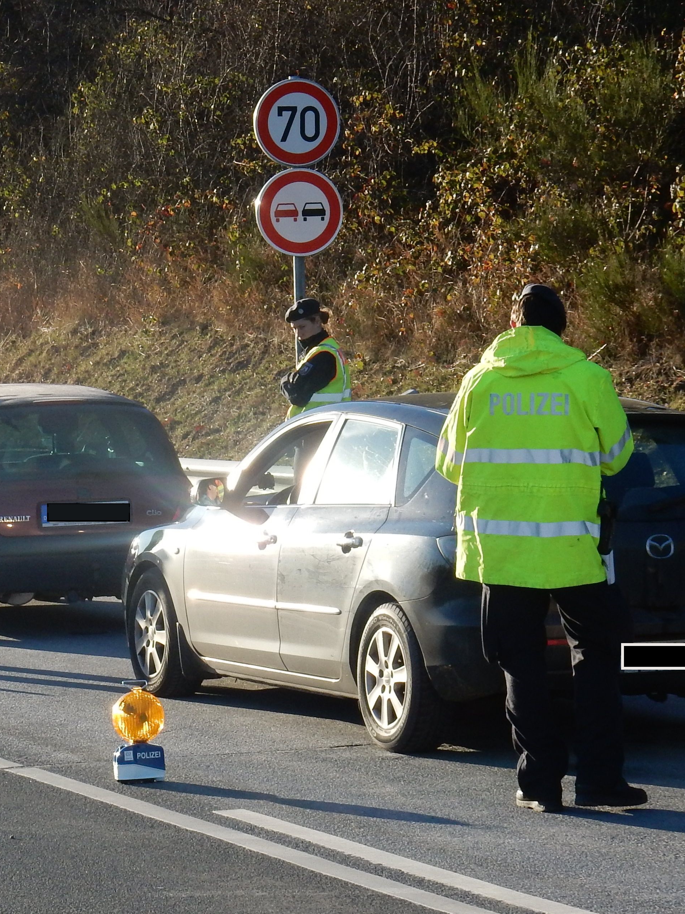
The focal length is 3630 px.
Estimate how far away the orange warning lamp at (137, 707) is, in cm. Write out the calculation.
Edges: (135, 679), (135, 744)
Actual size ≈ 23.3 cm
Apparent size = 744 − 679 = 65 px
Distance = focal length × actual size ÷ apparent size = 3630 × 23.3 ÷ 65 = 1301.2 cm
